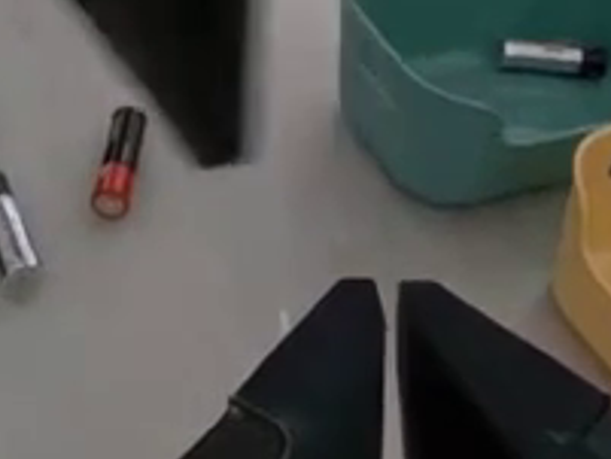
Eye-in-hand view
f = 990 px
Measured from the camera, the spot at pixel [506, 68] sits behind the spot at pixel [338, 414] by 37.4 cm.
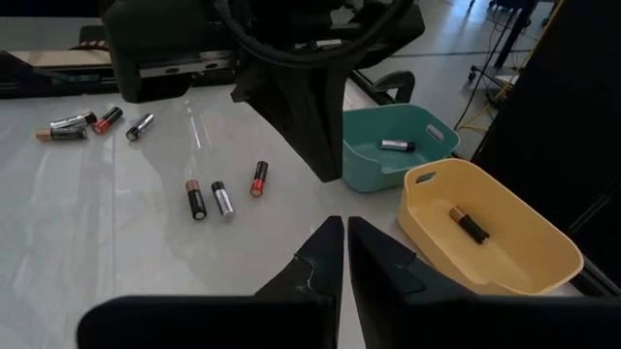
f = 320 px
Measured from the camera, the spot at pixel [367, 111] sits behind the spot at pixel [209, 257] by 12.9 cm.
